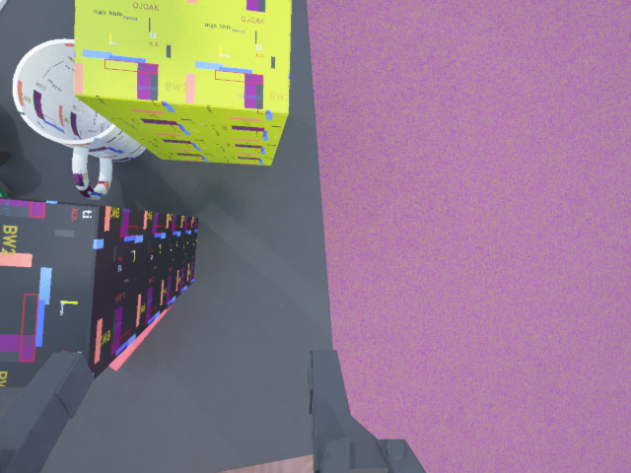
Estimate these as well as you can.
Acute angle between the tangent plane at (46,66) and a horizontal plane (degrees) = 89 deg
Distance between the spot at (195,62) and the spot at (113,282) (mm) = 123 mm
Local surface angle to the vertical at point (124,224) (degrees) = 0 deg
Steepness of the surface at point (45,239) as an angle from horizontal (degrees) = 0 deg
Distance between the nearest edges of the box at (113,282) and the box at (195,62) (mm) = 56 mm
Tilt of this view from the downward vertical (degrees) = 10 deg
